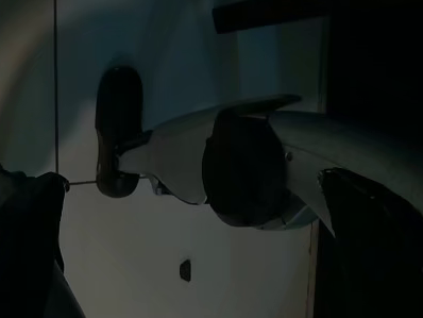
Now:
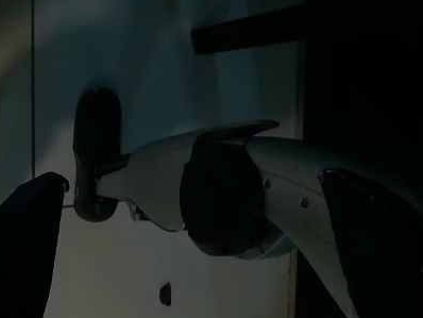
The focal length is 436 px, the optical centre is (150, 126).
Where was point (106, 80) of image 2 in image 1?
[128, 59]
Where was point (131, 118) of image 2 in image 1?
[152, 97]
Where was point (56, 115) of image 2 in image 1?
[79, 93]
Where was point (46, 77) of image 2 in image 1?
[68, 56]
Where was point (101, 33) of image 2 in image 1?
[122, 12]
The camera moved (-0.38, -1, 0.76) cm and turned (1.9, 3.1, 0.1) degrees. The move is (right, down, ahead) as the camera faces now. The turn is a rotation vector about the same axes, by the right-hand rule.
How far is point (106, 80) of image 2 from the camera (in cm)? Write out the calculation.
Same point in image 1: (128, 59)
Lens distortion: small
With the camera's turn undone = (128, 59) rotated by (-1.9, -3.1, -0.1) degrees = (104, 74)
Shift in y = 74 - 80 = -6 px, too small to triangulate
Depth by eye ~ 63.3 cm
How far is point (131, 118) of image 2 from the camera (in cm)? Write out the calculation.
Same point in image 1: (152, 97)
Lens distortion: small
With the camera's turn undone = (152, 97) rotated by (-1.9, -3.1, -0.1) degrees = (128, 111)
Shift in y = 111 - 118 = -7 px, too small to triangulate
Depth by eye ~ 66.3 cm
